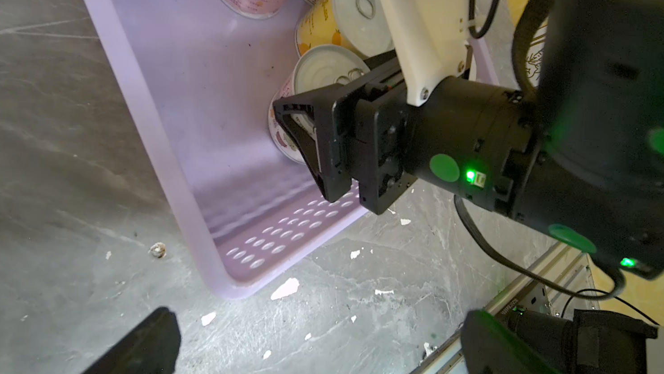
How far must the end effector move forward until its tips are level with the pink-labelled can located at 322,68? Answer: I'd say 172 mm.
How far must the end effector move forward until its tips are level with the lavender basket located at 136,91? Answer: I'd say 76 mm.
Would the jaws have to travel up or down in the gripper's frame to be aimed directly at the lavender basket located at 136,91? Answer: It's up.
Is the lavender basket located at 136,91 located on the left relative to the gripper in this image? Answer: Yes.
